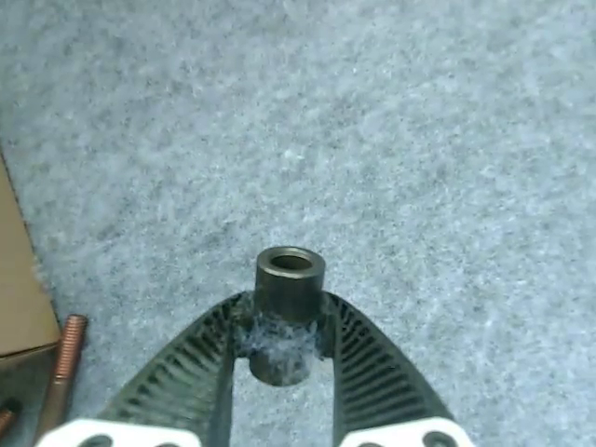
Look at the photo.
how far away is the dark metal sleeve at column 290, row 280 from the camera in this shot
4.0 inches
What's the distance from my viewpoint to point column 329, row 424?
6.8 inches
Could you estimate how far point column 28, row 341 is from the camera?
7.1 inches
Find the distance between point column 127, row 341 and the camera.
7.7 inches
Looking at this photo, what's the depth of point column 308, row 406?
6.9 inches
I want to know how far point column 500, row 231 is from the camera.
6.6 inches
